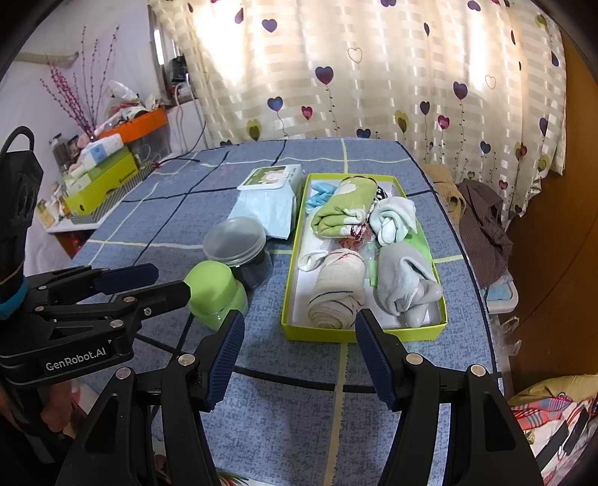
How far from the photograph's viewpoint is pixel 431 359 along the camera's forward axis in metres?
0.175

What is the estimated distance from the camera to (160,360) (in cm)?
19.6

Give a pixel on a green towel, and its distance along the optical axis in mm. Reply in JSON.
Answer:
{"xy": [345, 211], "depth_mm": 212}

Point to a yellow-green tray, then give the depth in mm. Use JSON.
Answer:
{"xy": [294, 261], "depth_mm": 246}

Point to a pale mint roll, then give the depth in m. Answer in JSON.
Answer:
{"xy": [396, 220], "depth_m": 0.245}

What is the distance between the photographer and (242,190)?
0.932 ft

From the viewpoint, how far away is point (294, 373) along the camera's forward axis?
185 millimetres

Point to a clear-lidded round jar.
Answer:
[236, 246]

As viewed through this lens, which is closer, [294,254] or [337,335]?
[337,335]

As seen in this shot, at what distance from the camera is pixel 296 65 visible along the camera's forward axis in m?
0.525

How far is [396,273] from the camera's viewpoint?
186 mm

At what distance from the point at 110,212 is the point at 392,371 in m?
0.704

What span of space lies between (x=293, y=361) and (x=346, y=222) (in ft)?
0.456

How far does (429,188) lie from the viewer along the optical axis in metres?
0.356

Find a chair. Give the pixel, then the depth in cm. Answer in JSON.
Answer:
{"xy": [478, 220], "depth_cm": 59.2}

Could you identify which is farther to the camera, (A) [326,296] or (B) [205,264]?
(B) [205,264]

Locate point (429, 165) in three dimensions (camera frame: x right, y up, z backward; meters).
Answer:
(0.398, 0.269, -0.580)

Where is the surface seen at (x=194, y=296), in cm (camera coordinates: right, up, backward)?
(-9.2, -3.7, -18.7)

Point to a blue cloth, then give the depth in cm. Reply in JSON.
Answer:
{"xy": [317, 196], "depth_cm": 30.8}

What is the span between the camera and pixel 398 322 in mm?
207

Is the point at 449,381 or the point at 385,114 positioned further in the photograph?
the point at 385,114

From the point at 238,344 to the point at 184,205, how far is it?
1.323ft
